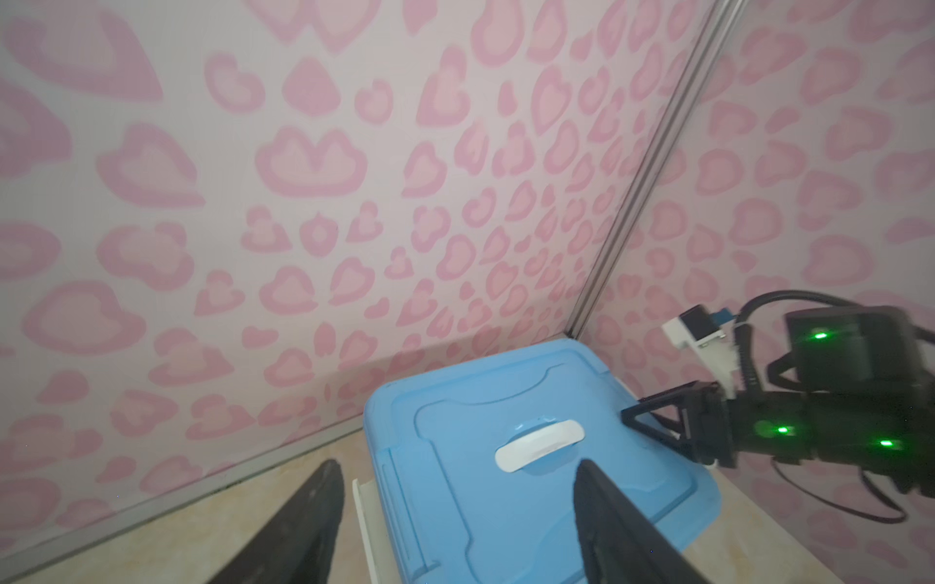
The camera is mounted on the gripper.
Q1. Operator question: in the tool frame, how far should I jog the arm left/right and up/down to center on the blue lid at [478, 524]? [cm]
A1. 2.2 right, 19.6 down

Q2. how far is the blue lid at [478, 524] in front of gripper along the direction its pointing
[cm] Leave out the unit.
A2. 10.0

